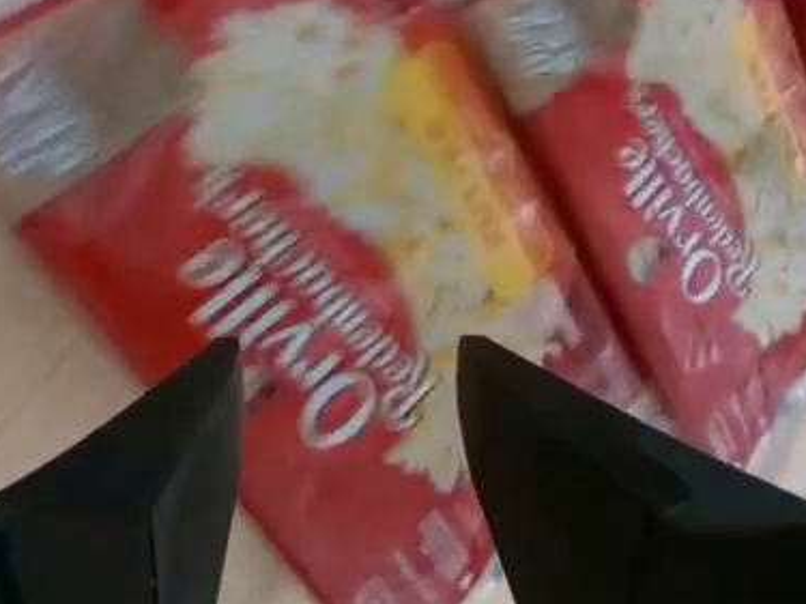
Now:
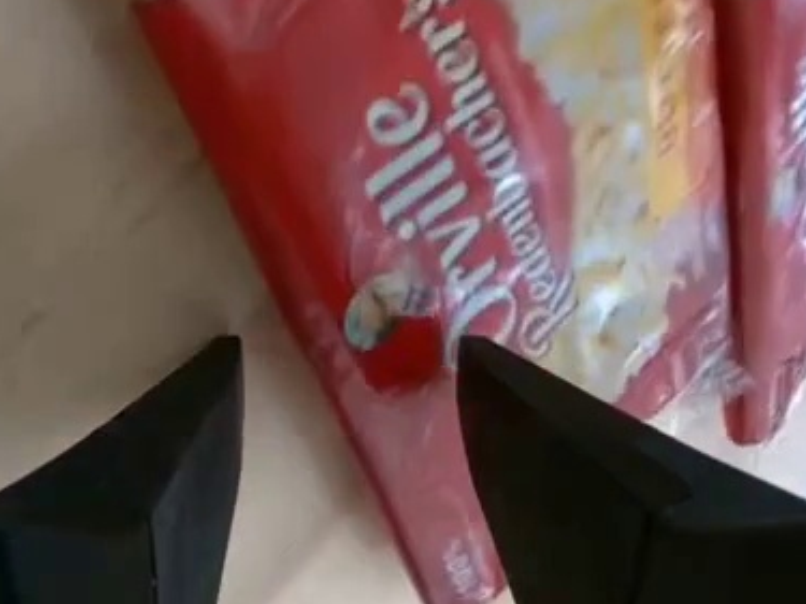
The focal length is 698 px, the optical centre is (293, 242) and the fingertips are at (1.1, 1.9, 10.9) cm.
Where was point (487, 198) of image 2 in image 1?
[312, 308]
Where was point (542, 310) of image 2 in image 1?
[402, 388]
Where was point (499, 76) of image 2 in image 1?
[299, 221]
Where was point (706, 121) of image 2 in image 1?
[534, 216]
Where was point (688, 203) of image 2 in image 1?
[541, 282]
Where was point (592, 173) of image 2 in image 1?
[418, 275]
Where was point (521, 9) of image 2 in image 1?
[306, 173]
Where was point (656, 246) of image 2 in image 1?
[516, 322]
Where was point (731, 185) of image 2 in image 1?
[588, 262]
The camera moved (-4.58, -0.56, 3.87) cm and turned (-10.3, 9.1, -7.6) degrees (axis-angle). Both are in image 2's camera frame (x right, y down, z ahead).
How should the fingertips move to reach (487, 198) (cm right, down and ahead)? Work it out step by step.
Same point in image 1: (312, 308)
Lens distortion: small
Corrected for the turn = (312, 308) rotated by (10.3, -9.1, 7.6) degrees = (200, 177)
Parallax in x = 200 - 487 = -287 px
Pixels from centre = 200 - 293 = -93 px
Depth = (focal length * move right - pixels from centre * move ahead) / parallax = (698 * (-4.58) - (-93) * 3.87) / (-287) = (-3196.84 - (-359.91)) / (-287) = -2836.93 / (-287) = 9.9 cm
Right of the camera = (x - centre x) * depth / focal length = (487 - 293) * 9.9 / 698 = 2.8 cm
Down from the camera = (y - centre y) * depth / focal length = (198 - 242) * 9.9 / 698 = -0.6 cm
Offset = (right, down, depth) - fingertips = (2.8, -0.6, 9.9) - (1.1, 1.9, 10.9) = (1.7, -2.5, -1.0) cm
Between the fingers? no
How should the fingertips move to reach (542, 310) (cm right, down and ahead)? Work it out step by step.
Same point in image 1: (402, 388)
Lens distortion: small
Corrected for the turn = (402, 388) rotated by (10.3, -9.1, 7.6) degrees = (278, 265)
Parallax in x = 278 - 542 = -264 px
Pixels from centre = 278 - 293 = -15 px
Depth = (focal length * move right - pixels from centre * move ahead) / parallax = (698 * (-4.58) - (-15) * 3.87) / (-264) = (-3196.84 - (-58.05)) / (-264) = -3138.79 / (-264) = 11.9 cm
Right of the camera = (x - centre x) * depth / focal length = (542 - 293) * 11.9 / 698 = 4.2 cm
Down from the camera = (y - centre y) * depth / focal length = (310 - 242) * 11.9 / 698 = 1.2 cm
Offset = (right, down, depth) - fingertips = (4.2, 1.2, 11.9) - (1.1, 1.9, 10.9) = (3.1, -0.7, 1.0) cm
Between the fingers? maybe
